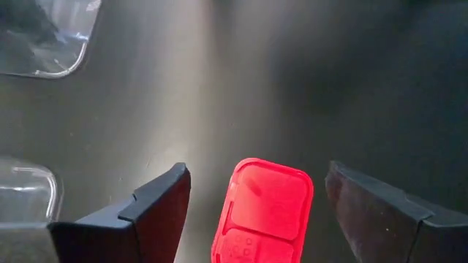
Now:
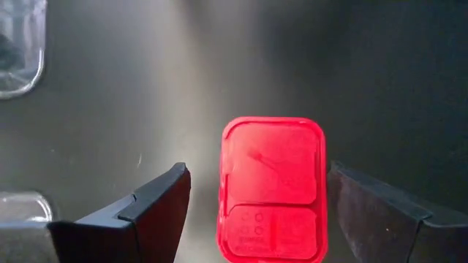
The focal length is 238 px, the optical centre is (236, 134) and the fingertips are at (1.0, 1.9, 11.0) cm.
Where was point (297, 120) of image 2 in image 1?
[296, 171]
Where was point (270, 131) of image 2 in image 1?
[273, 176]
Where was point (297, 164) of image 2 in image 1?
[288, 207]
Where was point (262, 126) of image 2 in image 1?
[267, 169]
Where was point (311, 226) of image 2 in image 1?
[288, 257]
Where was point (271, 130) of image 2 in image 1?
[274, 175]
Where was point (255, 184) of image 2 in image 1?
[252, 214]
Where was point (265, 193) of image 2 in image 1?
[257, 223]
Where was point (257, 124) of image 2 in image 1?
[264, 167]
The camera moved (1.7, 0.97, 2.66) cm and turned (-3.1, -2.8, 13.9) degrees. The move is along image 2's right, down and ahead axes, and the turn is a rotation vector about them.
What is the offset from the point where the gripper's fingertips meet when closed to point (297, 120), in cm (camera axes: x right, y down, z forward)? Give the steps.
Same point in image 1: (296, 171)
Lens distortion: small
Without the rotation = (296, 171) rotated by (3.1, 2.8, -13.9) degrees = (314, 141)
Parallax in y = 141 - 120 = 21 px
Pixels from centre = 141 - 134 = 7 px
Depth = (focal length * move down - pixels from centre * move ahead) / parallax = (238 * 0.97 - 7 * 2.66) / 21 = (230.86 - 18.62) / 21 = 212.24 / 21 = 10.1 cm
Right of the camera = (x - centre x) * depth / focal length = (297 - 236) * 10.1 / 238 = 2.6 cm
Down from the camera = (y - centre y) * depth / focal length = (120 - 134) * 10.1 / 238 = -0.6 cm
From the fingertips = (right, down, depth) - fingertips = (2.6, -0.6, 10.1) - (1.0, 1.9, 11.0) = (1.6, -2.5, -0.9) cm
Between the fingers? no
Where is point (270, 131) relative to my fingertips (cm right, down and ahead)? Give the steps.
Same point in image 1: (273, 176)
Lens distortion: small
Without the rotation = (273, 176) rotated by (3.1, 2.8, -13.9) degrees = (292, 152)
Parallax in x = 292 - 270 = 22 px
Pixels from centre = 292 - 236 = 56 px
Depth = (focal length * move right - pixels from centre * move ahead) / parallax = (238 * 1.7 - 56 * 2.66) / 22 = (404.6 - 148.96) / 22 = 255.64 / 22 = 11.6 cm
Right of the camera = (x - centre x) * depth / focal length = (270 - 236) * 11.6 / 238 = 1.7 cm
Down from the camera = (y - centre y) * depth / focal length = (131 - 134) * 11.6 / 238 = -0.1 cm
From the fingertips = (right, down, depth) - fingertips = (1.7, -0.1, 11.6) - (1.0, 1.9, 11.0) = (0.7, -2.0, 0.6) cm
Between the fingers? maybe
